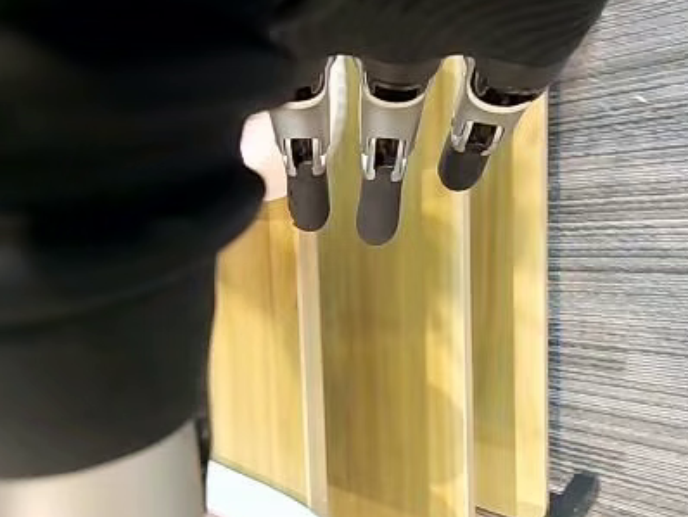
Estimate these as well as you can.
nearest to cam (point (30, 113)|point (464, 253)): point (30, 113)
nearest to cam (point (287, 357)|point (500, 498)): point (287, 357)
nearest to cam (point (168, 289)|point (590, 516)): point (168, 289)
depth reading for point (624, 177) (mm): 537
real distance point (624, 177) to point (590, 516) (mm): 380
